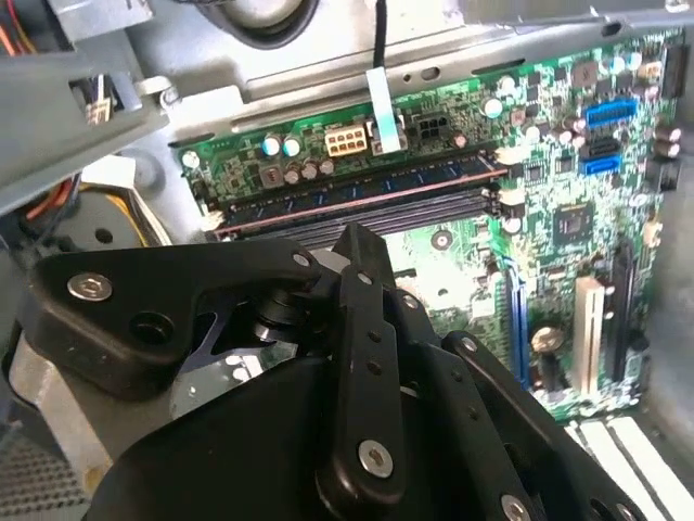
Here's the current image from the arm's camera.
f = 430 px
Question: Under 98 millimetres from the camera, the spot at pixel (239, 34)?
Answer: No.

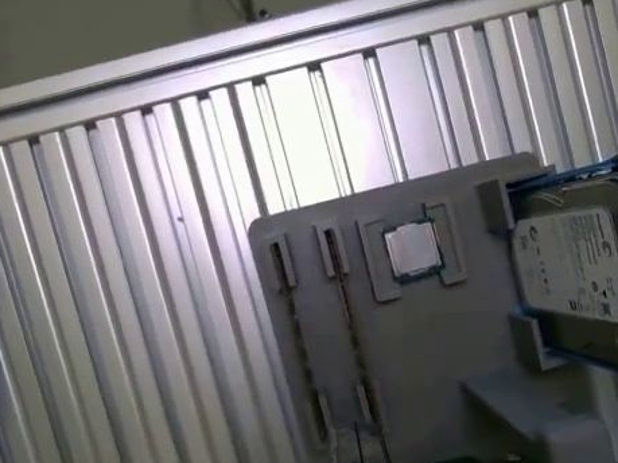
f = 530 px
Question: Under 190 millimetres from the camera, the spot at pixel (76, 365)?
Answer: No.

